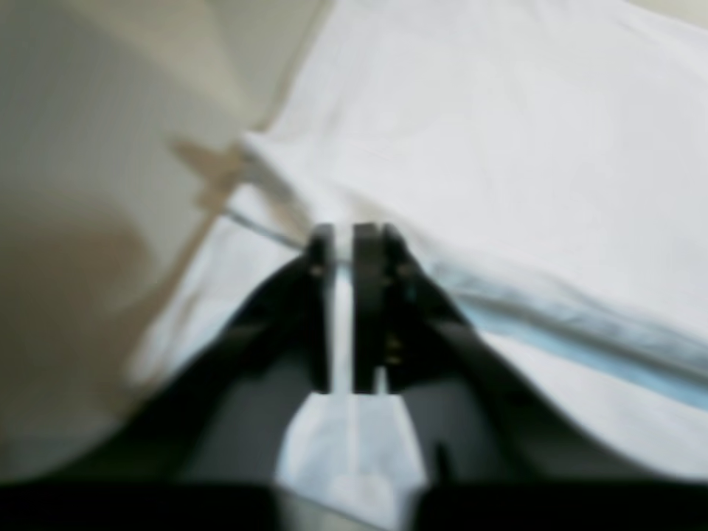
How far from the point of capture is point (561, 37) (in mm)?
289

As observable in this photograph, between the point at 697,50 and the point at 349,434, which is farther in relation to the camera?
the point at 697,50

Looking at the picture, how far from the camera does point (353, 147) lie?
0.780 ft

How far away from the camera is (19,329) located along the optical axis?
0.189 meters

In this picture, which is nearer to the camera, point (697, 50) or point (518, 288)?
point (518, 288)

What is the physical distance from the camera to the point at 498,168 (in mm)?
239

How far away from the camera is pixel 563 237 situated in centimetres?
22.2

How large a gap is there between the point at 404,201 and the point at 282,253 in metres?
0.074

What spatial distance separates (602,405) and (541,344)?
0.038 metres

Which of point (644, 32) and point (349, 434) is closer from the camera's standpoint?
point (349, 434)

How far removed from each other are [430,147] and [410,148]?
0.012 m

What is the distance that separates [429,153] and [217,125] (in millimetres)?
125

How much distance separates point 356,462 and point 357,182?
0.475 ft

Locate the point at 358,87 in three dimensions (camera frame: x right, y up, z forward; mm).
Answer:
(3, 112, 253)

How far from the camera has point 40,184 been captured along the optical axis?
212mm

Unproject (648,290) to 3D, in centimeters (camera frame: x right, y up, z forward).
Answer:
(15.6, -1.3, 21.1)

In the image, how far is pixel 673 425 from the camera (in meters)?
0.186

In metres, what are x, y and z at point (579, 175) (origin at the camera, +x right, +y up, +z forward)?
(0.135, 0.054, 0.239)

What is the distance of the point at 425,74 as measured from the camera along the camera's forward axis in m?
0.263

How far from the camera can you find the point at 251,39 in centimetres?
25.6
